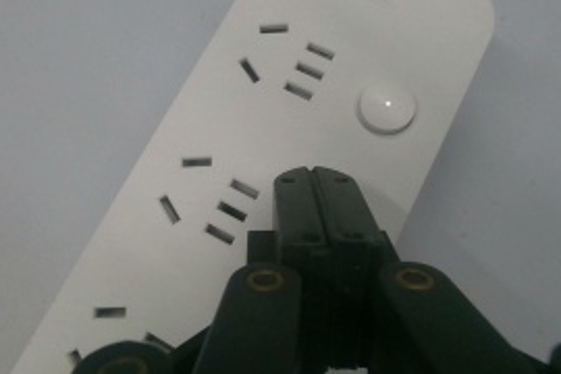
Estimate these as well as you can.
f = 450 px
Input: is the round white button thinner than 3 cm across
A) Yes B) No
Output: A
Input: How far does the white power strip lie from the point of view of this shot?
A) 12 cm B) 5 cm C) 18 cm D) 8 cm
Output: A
